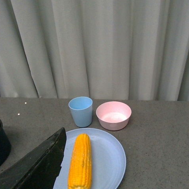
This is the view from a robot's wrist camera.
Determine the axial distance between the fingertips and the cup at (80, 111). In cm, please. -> 31.9 cm.
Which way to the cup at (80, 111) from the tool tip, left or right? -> Left.
